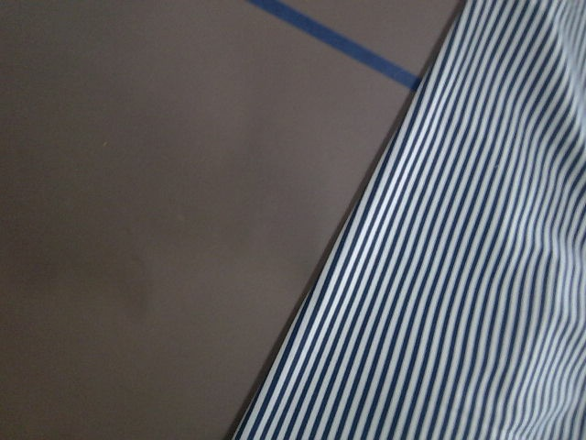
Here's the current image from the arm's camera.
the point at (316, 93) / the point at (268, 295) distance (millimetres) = 114
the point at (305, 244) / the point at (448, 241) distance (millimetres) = 89
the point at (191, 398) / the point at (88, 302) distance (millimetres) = 70
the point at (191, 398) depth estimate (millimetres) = 215
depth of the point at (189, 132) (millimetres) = 225
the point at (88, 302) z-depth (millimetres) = 210
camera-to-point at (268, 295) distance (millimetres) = 225
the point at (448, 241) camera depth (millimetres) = 254
